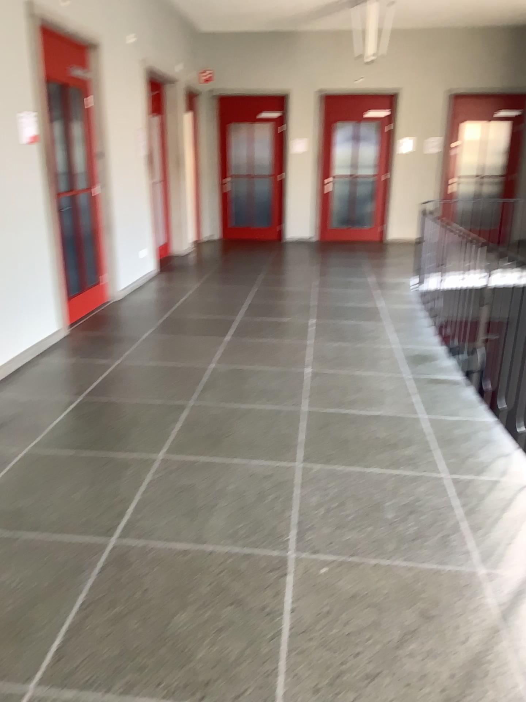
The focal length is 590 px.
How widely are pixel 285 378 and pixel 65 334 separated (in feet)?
6.42

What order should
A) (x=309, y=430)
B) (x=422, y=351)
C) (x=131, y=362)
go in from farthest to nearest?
(x=422, y=351), (x=131, y=362), (x=309, y=430)

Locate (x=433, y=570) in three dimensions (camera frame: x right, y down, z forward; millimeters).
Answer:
(619, 812, 2148)

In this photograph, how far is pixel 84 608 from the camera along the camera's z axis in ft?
6.33

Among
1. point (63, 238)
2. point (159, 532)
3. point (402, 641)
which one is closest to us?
point (402, 641)

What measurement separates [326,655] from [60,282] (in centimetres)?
388

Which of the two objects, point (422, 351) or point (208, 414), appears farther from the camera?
point (422, 351)

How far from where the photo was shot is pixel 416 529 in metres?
2.38

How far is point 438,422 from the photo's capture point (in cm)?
338

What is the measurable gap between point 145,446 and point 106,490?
43cm

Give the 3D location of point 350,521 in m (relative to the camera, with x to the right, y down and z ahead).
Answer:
(0.36, 0.71, 2.43)

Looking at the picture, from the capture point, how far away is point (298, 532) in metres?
2.35

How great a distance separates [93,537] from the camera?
229 cm

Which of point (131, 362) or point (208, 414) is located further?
point (131, 362)

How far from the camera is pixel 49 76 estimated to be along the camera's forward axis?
4.68m

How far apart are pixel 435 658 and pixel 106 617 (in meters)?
1.04

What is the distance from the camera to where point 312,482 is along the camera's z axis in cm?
271

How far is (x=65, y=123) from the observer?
495 centimetres

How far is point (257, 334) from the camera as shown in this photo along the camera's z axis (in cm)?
488

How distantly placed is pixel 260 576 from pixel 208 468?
0.80 metres

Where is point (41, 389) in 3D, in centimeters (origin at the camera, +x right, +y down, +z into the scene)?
(-143, 26, 374)

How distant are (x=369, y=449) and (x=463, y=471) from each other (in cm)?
47
